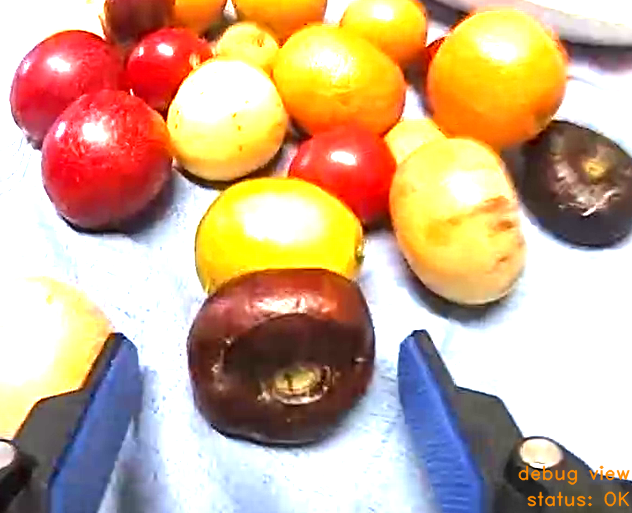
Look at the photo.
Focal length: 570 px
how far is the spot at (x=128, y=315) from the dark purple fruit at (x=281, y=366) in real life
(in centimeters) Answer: 5.3 cm
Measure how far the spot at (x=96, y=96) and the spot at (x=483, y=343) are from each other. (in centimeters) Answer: 12.8 cm
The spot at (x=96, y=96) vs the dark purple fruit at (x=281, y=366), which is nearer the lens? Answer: The dark purple fruit at (x=281, y=366)
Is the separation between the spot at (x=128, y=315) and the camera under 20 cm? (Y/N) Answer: Y
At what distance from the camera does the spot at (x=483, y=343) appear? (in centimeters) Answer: 14.8 cm
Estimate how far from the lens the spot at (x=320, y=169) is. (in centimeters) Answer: 15.7 cm
